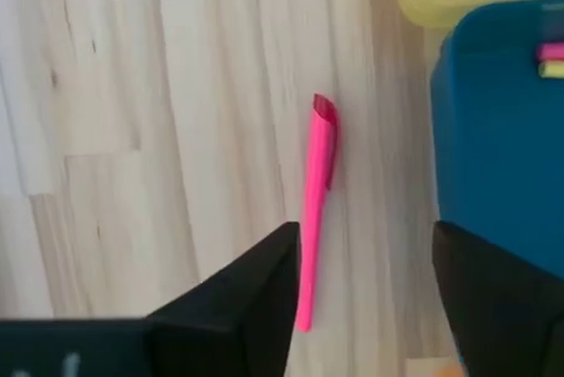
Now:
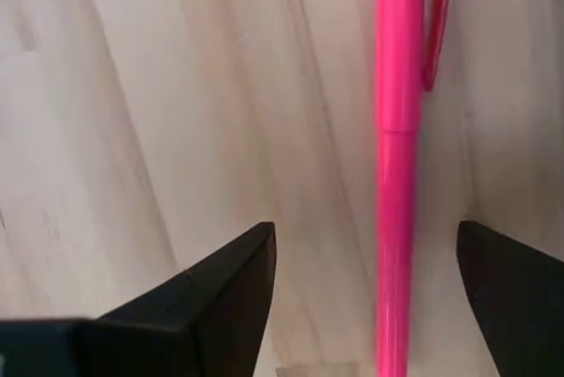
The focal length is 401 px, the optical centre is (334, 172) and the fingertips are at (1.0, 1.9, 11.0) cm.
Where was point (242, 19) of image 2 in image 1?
[248, 150]
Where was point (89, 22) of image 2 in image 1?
[171, 142]
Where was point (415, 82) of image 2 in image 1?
[323, 189]
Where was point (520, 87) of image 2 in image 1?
[368, 196]
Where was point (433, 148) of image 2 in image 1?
[330, 216]
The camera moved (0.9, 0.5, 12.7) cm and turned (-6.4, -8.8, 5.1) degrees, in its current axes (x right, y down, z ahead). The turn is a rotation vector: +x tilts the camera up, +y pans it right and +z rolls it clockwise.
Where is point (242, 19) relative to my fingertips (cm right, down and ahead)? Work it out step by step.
Same point in image 1: (248, 150)
Lens distortion: small
Without the rotation = (248, 150) rotated by (6.4, 8.8, -5.1) degrees = (307, 111)
Shift in y = 111 - 19 = 92 px
Pixels from centre = 111 - 172 = -61 px
Depth = (focal length * move down - pixels from centre * move ahead) / shift = (401 * 0.5 - (-61) * 12.7) / 92 = (200.5 - (-774.7)) / 92 = 975.2 / 92 = 10.6 cm
Right of the camera = (x - centre x) * depth / focal length = (242 - 334) * 10.6 / 401 = -2.4 cm
Down from the camera = (y - centre y) * depth / focal length = (19 - 172) * 10.6 / 401 = -4.0 cm
Offset = (right, down, depth) - fingertips = (-2.4, -4.0, 10.6) - (1.0, 1.9, 11.0) = (-3.4, -5.9, -0.4) cm
Between the fingers? no
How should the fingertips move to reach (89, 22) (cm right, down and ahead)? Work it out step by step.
Same point in image 1: (171, 142)
Lens distortion: small
Without the rotation = (171, 142) rotated by (6.4, 8.8, -5.1) degrees = (234, 110)
Shift in x = 234 - 89 = 145 px
Pixels from centre = 234 - 334 = -100 px
Depth = (focal length * move right - pixels from centre * move ahead) / shift = (401 * 0.9 - (-100) * 12.7) / 145 = (360.9 - (-1270)) / 145 = 1630.9 / 145 = 11.2 cm
Right of the camera = (x - centre x) * depth / focal length = (89 - 334) * 11.2 / 401 = -6.8 cm
Down from the camera = (y - centre y) * depth / focal length = (22 - 172) * 11.2 / 401 = -4.2 cm
Offset = (right, down, depth) - fingertips = (-6.8, -4.2, 11.2) - (1.0, 1.9, 11.0) = (-7.8, -6.1, 0.2) cm
Between the fingers? no
